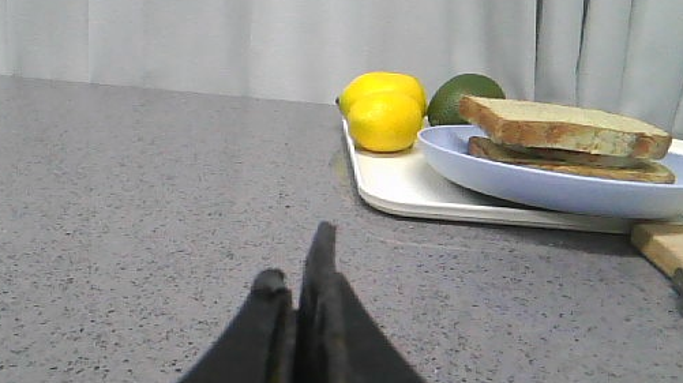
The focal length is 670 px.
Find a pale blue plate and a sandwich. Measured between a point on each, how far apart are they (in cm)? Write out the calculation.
Pale blue plate: at (472, 169), depth ≈ 45.4 cm
Sandwich: at (535, 135), depth ≈ 47.2 cm
Difference in the image plane ≈ 5.4 cm
Depth difference = 47.2 - 45.4 = 1.8 cm
Straight-line distance = √(difference in the image plane² + depth difference²) = √(5.4² + 1.8²) = 5.7 cm
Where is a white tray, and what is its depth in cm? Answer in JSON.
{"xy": [398, 184], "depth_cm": 52.6}
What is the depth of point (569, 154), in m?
0.49
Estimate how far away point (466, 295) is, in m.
0.36
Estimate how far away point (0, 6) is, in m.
0.74
